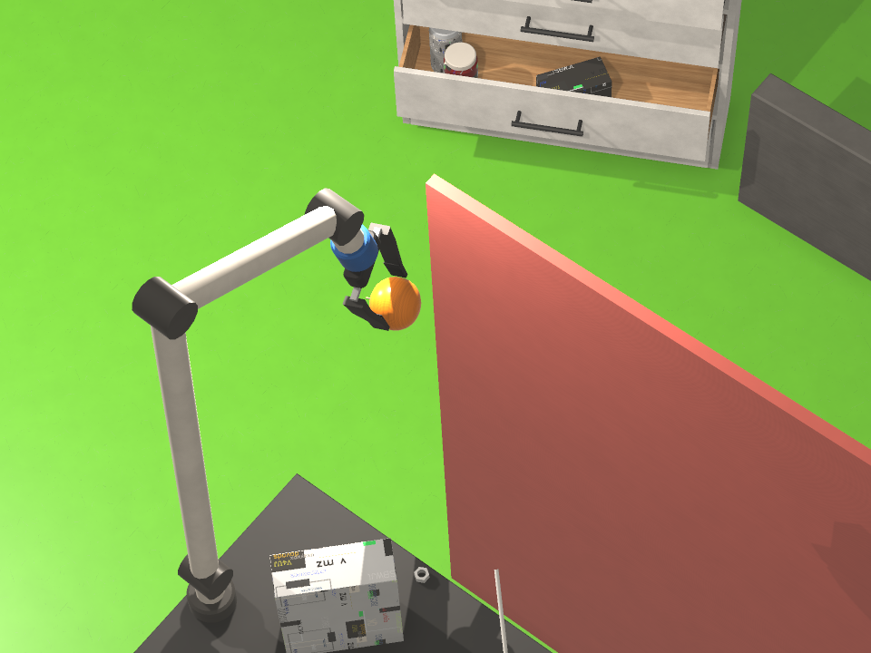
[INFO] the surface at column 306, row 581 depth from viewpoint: 330 centimeters
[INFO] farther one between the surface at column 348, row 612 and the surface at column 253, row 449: the surface at column 253, row 449
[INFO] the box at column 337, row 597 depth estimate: 332 centimeters
